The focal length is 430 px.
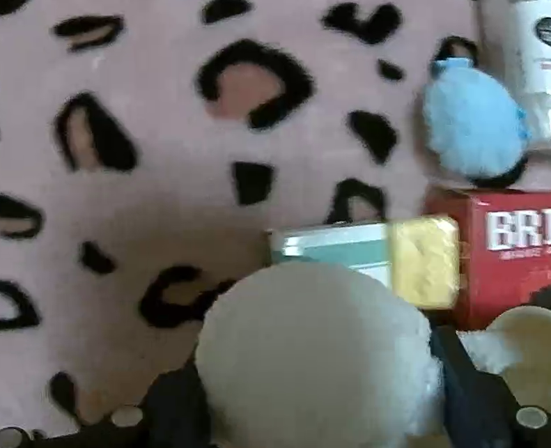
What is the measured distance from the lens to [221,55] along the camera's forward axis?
0.525 feet

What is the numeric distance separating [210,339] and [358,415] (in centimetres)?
3.8

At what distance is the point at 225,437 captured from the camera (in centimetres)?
9.4

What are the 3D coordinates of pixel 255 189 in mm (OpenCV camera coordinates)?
(-8, -13, 163)

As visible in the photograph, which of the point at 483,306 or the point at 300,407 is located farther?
the point at 483,306

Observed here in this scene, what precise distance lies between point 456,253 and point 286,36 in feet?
0.37

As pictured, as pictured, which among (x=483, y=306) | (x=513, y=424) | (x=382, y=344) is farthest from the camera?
(x=483, y=306)

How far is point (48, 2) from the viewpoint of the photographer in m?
0.16

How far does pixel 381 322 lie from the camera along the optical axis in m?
0.09

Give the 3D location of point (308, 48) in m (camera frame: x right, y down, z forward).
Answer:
(0.012, -0.071, 0.161)

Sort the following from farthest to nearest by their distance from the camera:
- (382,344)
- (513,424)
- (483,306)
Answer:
1. (483,306)
2. (382,344)
3. (513,424)

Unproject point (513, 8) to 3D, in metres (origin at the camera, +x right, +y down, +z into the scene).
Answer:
(0.107, -0.100, 0.155)

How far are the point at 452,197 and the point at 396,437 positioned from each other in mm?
110

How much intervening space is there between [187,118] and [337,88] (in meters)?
0.06

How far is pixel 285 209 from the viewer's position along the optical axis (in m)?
0.17

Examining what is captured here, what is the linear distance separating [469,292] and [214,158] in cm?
11.3

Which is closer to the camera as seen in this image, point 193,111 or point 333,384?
point 333,384

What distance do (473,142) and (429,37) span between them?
5.6 centimetres

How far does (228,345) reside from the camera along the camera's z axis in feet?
0.31

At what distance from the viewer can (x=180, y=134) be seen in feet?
0.52

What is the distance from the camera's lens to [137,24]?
0.521 ft

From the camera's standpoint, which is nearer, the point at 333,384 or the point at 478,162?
the point at 333,384

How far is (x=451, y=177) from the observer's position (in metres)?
0.18
